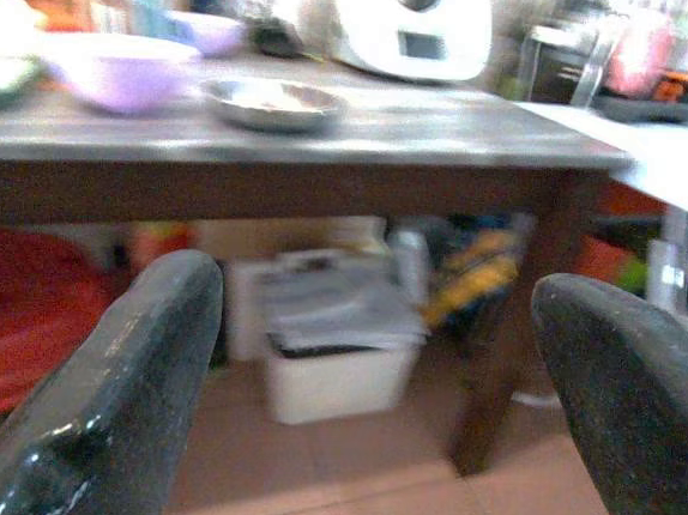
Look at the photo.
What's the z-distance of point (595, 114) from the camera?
941 millimeters

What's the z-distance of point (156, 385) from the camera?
69 millimeters

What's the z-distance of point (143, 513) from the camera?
69 millimeters

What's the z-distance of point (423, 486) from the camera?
998 millimeters

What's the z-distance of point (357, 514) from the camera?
930 millimeters

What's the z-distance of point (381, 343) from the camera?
1040 millimeters

